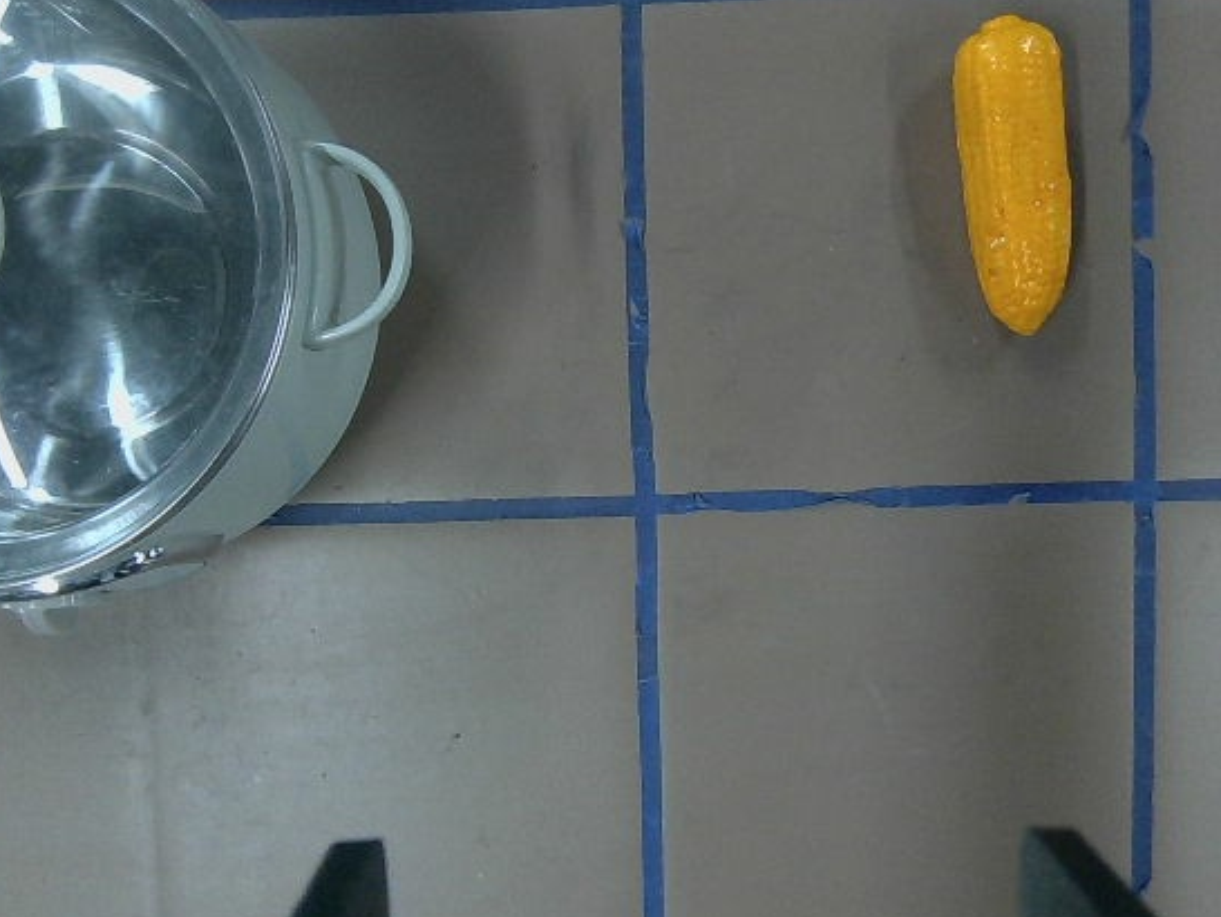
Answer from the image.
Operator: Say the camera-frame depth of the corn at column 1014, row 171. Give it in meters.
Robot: Somewhere near 0.447 meters.
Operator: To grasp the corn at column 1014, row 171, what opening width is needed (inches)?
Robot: I'd say 1.8 inches.
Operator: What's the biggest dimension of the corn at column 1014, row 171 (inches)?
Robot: It comes to about 5.4 inches.
